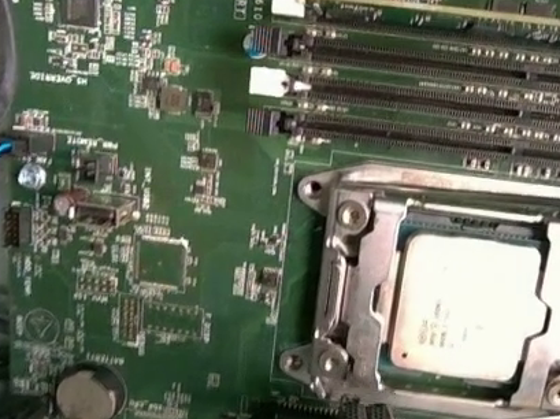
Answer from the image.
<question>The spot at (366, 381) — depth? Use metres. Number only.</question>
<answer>0.167</answer>
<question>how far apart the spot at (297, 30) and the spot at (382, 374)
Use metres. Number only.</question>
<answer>0.107</answer>
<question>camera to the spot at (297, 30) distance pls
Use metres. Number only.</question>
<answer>0.153</answer>
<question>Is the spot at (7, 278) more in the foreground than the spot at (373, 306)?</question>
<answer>No.</answer>
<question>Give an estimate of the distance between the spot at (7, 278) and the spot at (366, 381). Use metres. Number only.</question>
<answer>0.123</answer>
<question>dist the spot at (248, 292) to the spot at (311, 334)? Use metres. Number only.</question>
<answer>0.024</answer>
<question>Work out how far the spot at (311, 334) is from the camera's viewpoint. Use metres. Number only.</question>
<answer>0.171</answer>
